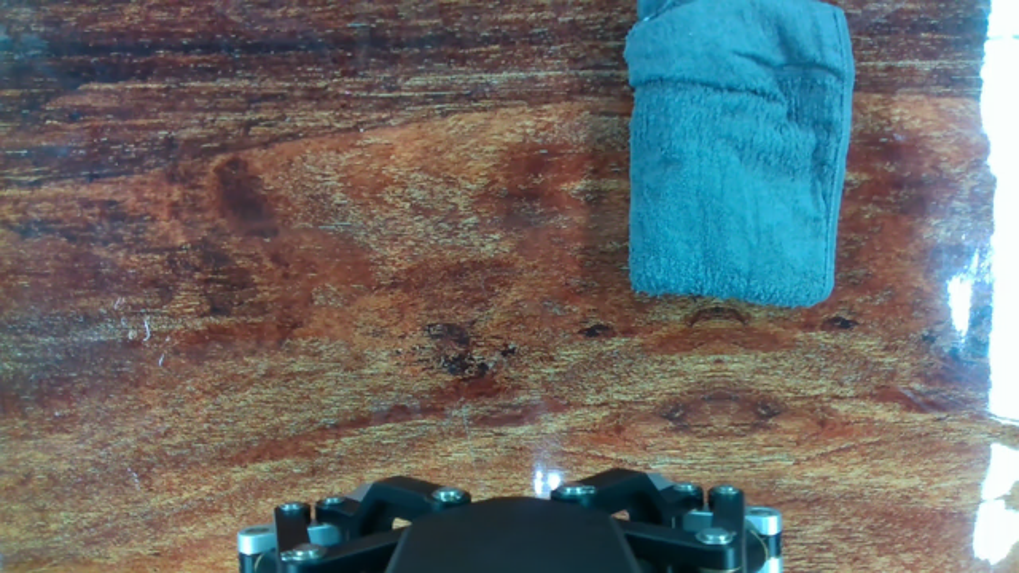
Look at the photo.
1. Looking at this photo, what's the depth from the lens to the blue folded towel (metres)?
0.402 metres
